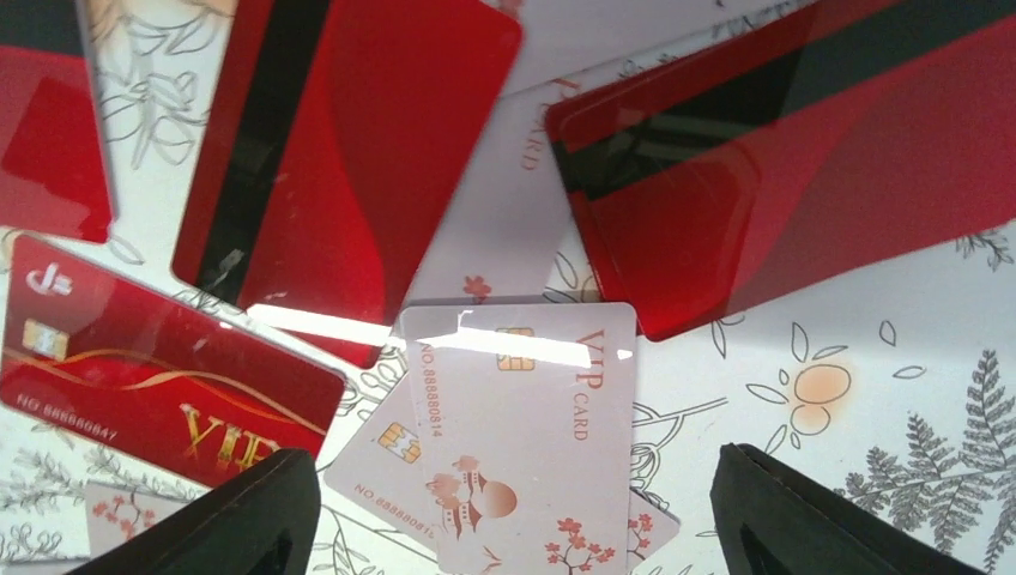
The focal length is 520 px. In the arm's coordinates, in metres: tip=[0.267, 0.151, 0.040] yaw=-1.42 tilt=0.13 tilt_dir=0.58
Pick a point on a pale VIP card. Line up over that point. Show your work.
Pale VIP card: pixel (527, 418)
Where the gripper would land: (529, 386)
Offset right in the image ≈ 0.000 m
Offset up in the image ≈ -0.009 m
Image right, in the arm's axes = (cos(yaw), sin(yaw)) = (cos(-1.42), sin(-1.42)) = (0.150, -0.989)
Image up, in the arm's axes = (-sin(yaw), cos(yaw)) = (0.989, 0.150)
Move = offset right × image right + offset up × image up = 0.000 × (0.150, -0.989) + (-0.009) × (0.989, 0.150) = (-0.009, -0.001) m
New position = tip + move = (0.267, 0.151) + (-0.009, -0.001) = (0.258, 0.150) m
Distance to move = √((-0.009)² + (-0.001)²) = 0.009 m
Lined up before the move (within 0.02 m)? 0.009 < 0.02, so yes
